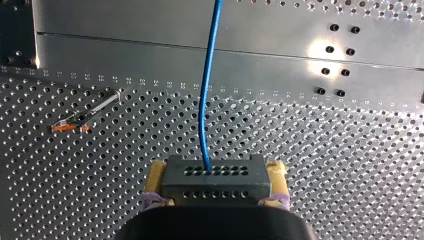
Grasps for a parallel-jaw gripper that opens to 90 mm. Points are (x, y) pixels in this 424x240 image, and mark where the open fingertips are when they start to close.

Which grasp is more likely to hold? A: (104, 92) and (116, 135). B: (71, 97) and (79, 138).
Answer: B

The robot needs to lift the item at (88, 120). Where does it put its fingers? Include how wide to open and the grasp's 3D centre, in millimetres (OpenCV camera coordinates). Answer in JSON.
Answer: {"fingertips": [[54, 102], [102, 136]], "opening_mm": 59, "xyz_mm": [-145, -9, 325]}

